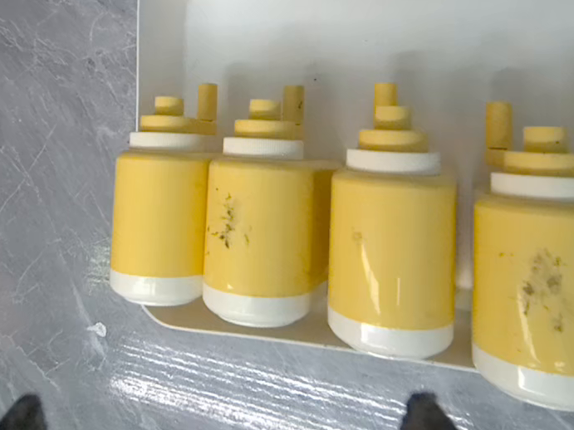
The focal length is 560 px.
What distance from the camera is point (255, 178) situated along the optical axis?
0.223 meters

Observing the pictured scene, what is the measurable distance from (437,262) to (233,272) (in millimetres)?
77

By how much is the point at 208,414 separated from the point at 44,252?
14.2cm

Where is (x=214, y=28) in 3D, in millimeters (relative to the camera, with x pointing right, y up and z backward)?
(-43, 102, -312)

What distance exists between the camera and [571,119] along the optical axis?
0.266 m

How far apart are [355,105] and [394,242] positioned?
104 mm

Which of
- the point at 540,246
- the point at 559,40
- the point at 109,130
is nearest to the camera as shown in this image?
the point at 540,246

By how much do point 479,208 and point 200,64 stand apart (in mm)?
177

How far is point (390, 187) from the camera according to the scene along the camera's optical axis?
0.207 m

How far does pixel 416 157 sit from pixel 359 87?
3.55 inches

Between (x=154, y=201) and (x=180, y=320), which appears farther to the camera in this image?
(x=180, y=320)

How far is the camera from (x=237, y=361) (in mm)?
330

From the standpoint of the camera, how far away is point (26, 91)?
0.358 m

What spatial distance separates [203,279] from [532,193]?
12.9cm

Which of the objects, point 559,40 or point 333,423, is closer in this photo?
point 559,40

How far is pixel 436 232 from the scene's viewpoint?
212 mm

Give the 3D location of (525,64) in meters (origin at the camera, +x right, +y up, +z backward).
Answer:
(0.111, 0.068, -0.269)

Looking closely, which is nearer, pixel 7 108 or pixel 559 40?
pixel 559 40

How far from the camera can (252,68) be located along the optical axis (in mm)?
307

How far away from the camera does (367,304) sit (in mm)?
215

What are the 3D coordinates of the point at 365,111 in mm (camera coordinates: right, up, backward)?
(40, 52, -291)

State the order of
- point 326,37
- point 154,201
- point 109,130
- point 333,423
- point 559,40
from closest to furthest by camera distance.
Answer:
point 154,201 < point 559,40 < point 326,37 < point 333,423 < point 109,130

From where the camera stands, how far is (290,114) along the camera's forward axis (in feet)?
0.926
